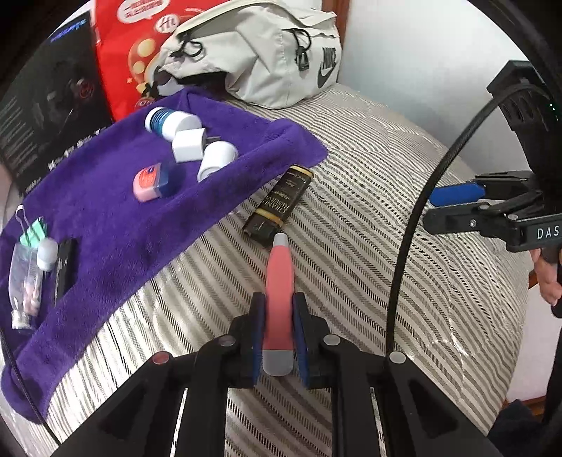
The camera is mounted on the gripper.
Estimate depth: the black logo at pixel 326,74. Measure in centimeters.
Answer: 27.4 centimeters
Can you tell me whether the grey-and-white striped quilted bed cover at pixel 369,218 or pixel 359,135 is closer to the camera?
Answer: The grey-and-white striped quilted bed cover at pixel 369,218
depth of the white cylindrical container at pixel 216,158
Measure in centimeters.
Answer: 14.7 centimeters
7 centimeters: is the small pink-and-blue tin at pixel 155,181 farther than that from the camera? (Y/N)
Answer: Y
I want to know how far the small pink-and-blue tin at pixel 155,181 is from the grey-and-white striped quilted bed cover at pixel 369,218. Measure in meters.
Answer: 0.176 meters
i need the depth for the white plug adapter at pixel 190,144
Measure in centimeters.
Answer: 16.5 centimeters
